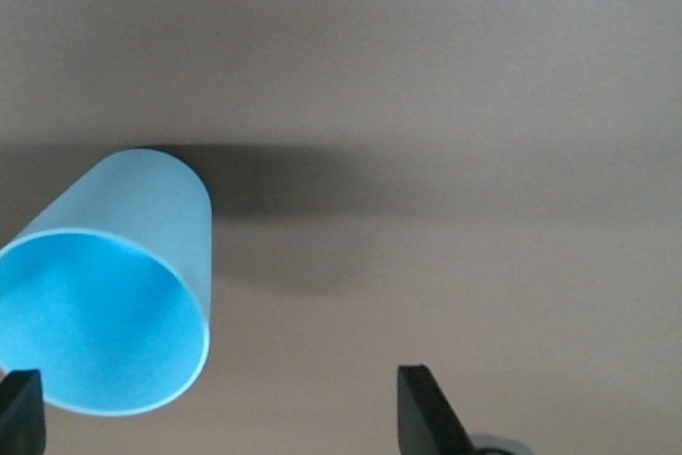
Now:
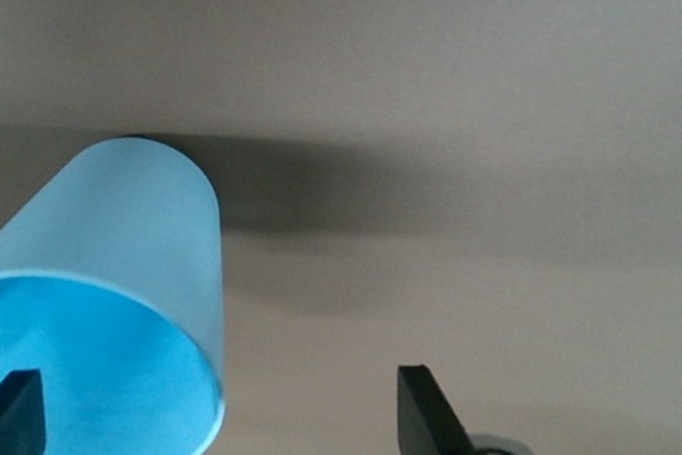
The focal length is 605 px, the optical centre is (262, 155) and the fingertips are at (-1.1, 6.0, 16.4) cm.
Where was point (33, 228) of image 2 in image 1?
[64, 206]
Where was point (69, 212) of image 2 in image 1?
[91, 196]
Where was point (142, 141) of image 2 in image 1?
[150, 151]
